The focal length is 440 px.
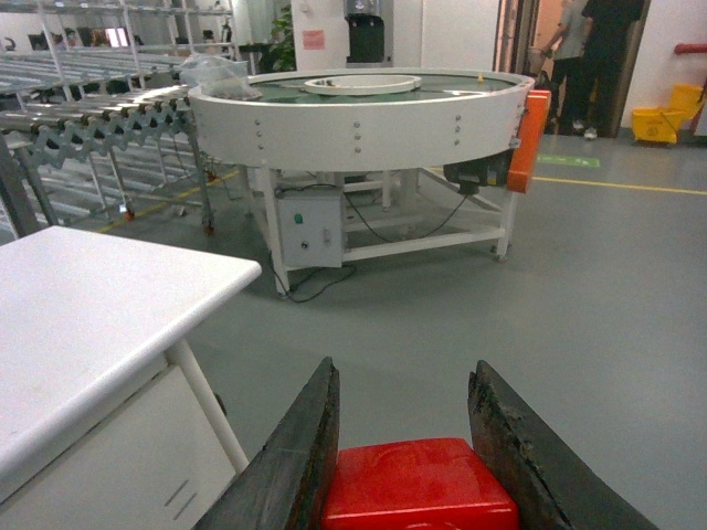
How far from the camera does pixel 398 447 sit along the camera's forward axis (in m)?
0.092

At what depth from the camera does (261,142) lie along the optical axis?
66.54 inches

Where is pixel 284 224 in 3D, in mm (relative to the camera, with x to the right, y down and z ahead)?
(-321, -217, 1847)

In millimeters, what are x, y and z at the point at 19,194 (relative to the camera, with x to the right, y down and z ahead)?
(-861, -208, 1109)

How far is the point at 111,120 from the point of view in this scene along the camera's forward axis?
79.80 inches

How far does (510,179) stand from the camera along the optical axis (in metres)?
1.943

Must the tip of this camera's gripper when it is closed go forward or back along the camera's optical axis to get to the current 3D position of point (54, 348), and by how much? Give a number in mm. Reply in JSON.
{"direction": "forward", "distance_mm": 425}

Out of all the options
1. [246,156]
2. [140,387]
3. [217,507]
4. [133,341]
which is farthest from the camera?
[246,156]

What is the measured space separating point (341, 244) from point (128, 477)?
1.342 meters

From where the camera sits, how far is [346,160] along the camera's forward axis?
5.383 ft

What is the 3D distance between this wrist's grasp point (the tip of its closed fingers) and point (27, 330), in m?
0.637

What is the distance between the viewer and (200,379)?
0.756 meters

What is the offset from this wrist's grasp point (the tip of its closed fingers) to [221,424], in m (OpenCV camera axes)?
(-0.258, 0.241, 0.686)

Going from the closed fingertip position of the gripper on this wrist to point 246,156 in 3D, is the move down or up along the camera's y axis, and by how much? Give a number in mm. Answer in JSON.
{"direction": "up", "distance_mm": 502}

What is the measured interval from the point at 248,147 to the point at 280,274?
0.554 m

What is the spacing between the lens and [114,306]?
23.72 inches

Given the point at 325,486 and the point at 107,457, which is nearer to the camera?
the point at 325,486

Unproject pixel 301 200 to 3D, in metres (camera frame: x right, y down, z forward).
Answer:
(-0.245, -0.311, 1.799)

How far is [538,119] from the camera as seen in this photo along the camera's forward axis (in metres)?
1.884

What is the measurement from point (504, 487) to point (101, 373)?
51.1 centimetres

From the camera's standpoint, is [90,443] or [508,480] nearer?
[508,480]

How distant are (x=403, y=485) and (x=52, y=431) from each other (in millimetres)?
482

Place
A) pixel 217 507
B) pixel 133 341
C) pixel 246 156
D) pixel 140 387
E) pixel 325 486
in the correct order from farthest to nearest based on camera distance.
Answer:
pixel 246 156, pixel 140 387, pixel 133 341, pixel 325 486, pixel 217 507

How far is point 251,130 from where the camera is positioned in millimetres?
1690

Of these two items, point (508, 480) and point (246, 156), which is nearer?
point (508, 480)

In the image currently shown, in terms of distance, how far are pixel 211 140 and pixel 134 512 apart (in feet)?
5.169
